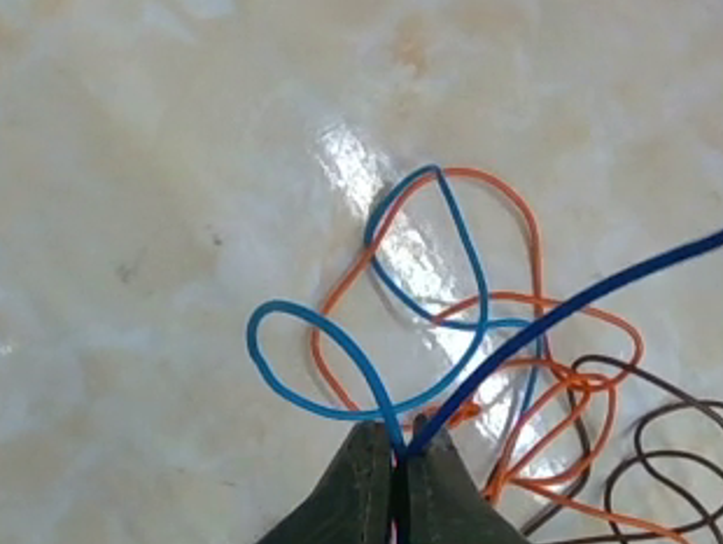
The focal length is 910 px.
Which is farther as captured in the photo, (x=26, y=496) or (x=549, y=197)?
(x=549, y=197)

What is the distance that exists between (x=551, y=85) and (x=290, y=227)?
0.285 ft

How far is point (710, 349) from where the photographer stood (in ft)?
0.89

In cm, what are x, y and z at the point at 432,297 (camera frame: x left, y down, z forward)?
(-1.9, 0.7, 24.5)

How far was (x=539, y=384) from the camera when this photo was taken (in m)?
0.25

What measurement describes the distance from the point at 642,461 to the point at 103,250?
0.532ft

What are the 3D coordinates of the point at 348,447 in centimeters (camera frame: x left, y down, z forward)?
(0.2, 2.5, 12.7)

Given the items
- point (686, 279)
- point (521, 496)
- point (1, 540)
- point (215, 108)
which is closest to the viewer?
point (1, 540)

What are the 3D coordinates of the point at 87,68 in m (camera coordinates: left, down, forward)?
(0.065, -0.048, 0.221)

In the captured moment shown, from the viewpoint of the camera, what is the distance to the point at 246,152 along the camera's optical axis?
0.23 m

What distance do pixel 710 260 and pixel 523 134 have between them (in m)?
0.07

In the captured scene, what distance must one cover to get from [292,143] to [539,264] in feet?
0.25

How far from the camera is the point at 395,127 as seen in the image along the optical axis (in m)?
0.24

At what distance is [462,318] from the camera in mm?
248

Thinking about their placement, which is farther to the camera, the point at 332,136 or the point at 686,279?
the point at 686,279

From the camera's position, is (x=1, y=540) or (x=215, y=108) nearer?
(x=1, y=540)

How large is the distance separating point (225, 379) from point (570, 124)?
12.1cm

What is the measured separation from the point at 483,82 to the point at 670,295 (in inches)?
3.33

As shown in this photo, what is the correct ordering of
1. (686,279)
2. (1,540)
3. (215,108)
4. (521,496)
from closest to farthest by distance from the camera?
(1,540) < (215,108) < (521,496) < (686,279)

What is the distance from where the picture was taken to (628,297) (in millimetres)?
264

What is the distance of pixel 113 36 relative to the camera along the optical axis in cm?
22.3

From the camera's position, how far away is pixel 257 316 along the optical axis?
231mm

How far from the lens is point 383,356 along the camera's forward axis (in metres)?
0.24
